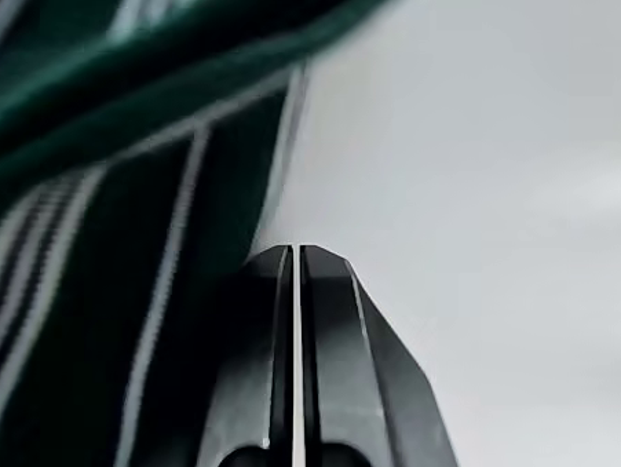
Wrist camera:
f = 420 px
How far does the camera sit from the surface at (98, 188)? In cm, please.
Around 7.9cm
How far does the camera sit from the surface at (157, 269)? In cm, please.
Around 8.4cm
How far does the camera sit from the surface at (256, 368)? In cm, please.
Around 6.1cm
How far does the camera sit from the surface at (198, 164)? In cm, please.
Around 8.9cm
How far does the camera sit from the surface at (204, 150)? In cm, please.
Around 9.0cm
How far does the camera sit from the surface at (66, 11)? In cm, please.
Around 8.1cm
